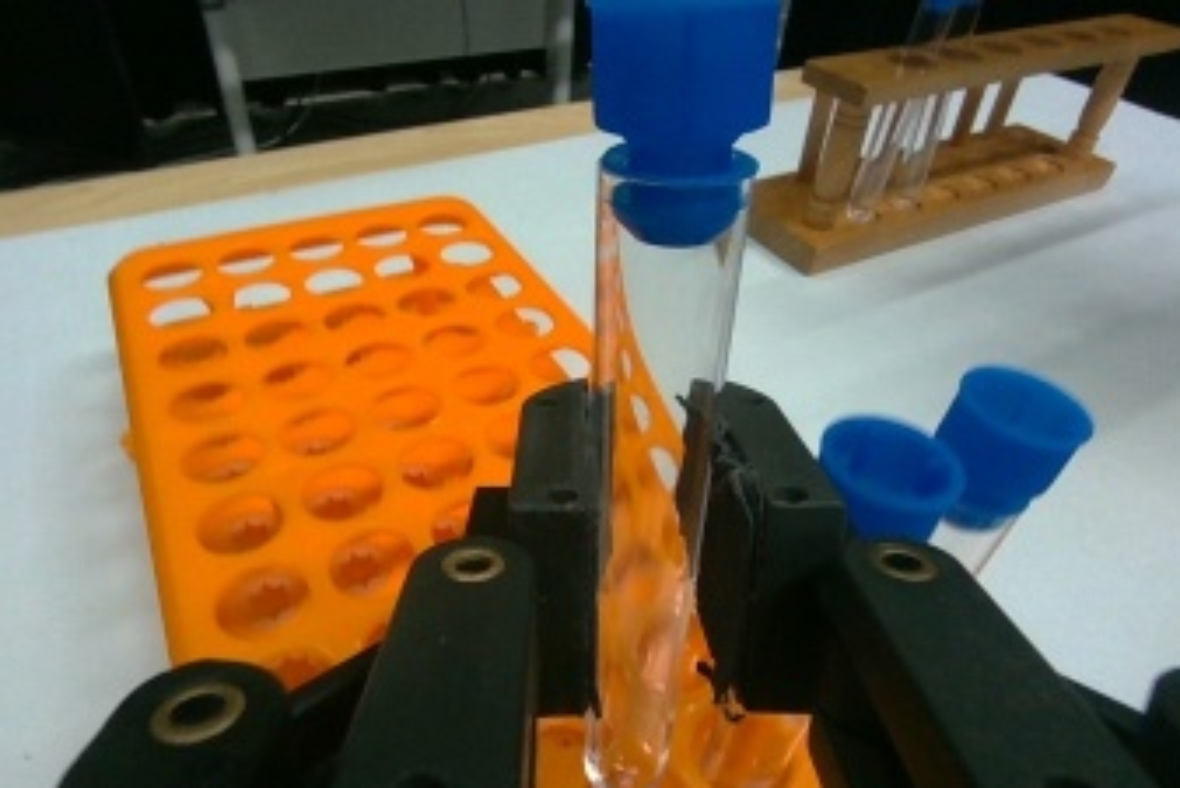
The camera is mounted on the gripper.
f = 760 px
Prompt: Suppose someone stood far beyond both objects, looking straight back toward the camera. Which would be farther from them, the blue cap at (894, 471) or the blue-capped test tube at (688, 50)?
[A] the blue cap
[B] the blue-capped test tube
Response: [B]

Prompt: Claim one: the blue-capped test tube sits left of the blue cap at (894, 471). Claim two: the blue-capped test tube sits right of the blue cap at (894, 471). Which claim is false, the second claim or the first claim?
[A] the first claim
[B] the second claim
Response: [B]

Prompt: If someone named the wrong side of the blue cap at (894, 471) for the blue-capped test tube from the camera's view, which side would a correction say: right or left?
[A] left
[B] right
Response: [A]

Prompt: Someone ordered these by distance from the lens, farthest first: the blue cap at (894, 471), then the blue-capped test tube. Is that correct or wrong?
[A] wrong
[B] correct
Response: [B]

